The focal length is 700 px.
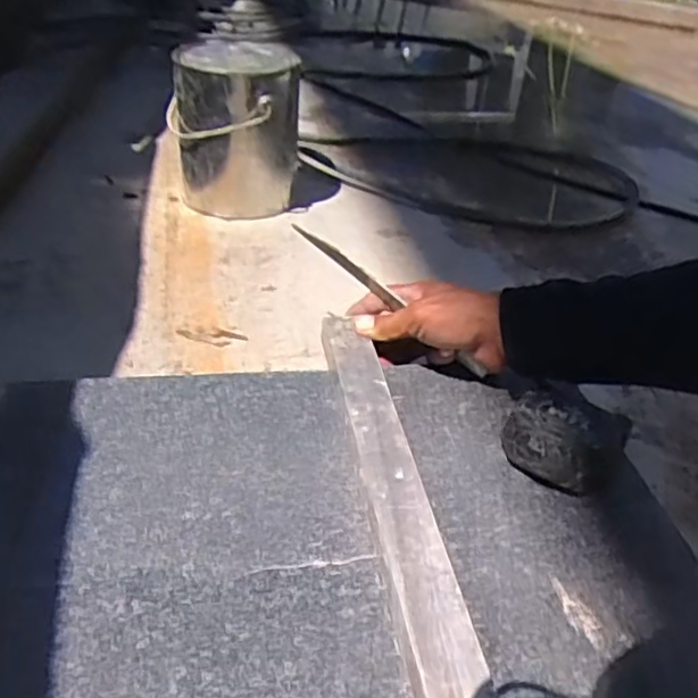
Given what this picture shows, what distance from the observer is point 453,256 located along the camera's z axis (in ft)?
3.03

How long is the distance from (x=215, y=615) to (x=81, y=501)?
134 mm

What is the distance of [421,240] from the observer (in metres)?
0.94

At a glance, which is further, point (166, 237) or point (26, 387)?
point (166, 237)

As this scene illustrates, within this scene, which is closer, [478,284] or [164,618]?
[164,618]

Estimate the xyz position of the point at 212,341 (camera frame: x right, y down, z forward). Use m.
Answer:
(-0.140, -0.008, 0.718)

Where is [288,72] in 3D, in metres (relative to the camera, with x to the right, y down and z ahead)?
(-0.079, -0.360, 0.915)

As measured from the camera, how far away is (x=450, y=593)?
40.8 cm

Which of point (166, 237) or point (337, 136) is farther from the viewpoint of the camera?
point (337, 136)

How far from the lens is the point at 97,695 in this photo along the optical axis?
37.1 centimetres

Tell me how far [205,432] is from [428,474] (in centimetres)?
17.3

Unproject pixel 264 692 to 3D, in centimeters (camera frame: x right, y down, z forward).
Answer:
(-4.6, 18.5, 38.0)

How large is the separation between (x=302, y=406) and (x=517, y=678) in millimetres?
264

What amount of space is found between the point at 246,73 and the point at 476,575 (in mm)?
676

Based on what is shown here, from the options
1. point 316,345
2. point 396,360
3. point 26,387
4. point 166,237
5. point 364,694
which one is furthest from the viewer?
point 166,237

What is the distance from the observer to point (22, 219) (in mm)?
884

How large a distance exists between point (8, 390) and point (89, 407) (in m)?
0.07

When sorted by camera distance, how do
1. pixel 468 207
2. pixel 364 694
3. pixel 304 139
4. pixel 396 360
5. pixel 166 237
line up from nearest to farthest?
pixel 364 694 → pixel 396 360 → pixel 166 237 → pixel 468 207 → pixel 304 139

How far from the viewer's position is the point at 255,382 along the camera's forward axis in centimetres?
59.9

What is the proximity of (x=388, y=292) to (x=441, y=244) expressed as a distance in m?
0.33

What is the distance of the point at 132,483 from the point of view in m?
0.50

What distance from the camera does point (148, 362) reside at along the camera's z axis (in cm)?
67.8

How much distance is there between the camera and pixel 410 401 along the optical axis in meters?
0.59
